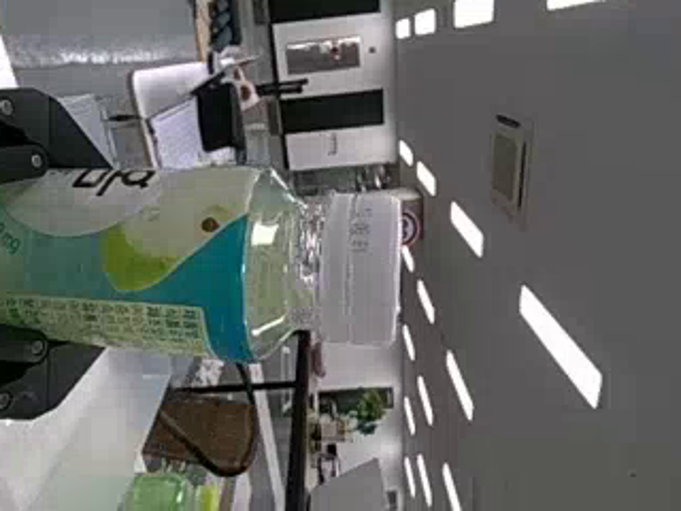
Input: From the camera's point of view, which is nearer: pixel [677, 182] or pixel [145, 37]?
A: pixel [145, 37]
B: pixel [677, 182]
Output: B
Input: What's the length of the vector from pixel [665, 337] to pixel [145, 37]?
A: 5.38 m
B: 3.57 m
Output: B
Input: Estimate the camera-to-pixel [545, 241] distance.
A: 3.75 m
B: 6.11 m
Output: A
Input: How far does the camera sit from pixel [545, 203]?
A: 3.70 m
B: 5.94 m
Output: A
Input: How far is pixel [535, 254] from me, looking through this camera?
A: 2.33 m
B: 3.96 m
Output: B
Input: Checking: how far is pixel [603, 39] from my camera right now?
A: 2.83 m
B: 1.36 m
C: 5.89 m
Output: A
